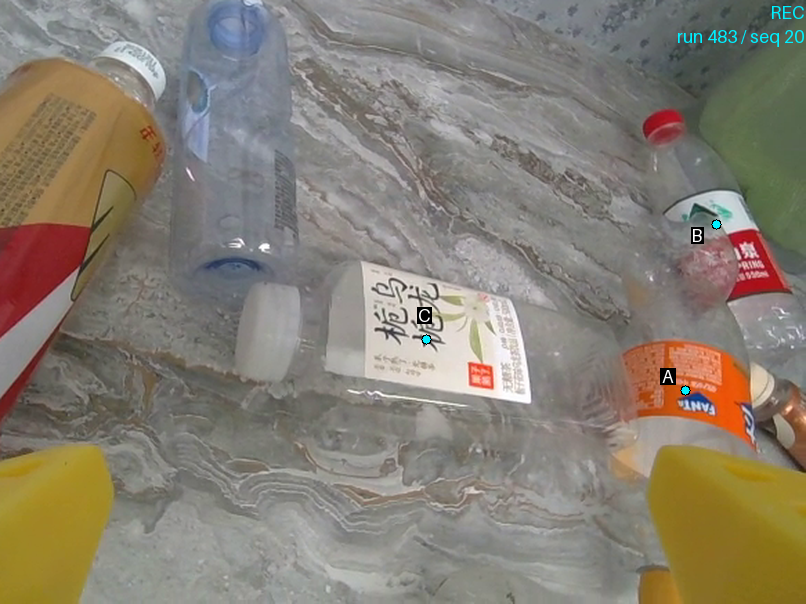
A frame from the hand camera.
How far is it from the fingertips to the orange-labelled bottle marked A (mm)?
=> Right now, the orange-labelled bottle marked A is 241mm from the gripper tips.
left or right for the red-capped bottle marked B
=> Relative to the gripper, the red-capped bottle marked B is on the right.
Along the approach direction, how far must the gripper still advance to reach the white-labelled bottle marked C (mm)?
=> Only counting the approach direction, the white-labelled bottle marked C is forward of the fingertip plane by 127mm.
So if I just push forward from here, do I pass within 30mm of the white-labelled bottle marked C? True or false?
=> false
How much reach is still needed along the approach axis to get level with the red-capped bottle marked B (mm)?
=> In the gripper's forward direction, the gap from the tips to the red-capped bottle marked B measures 315mm.
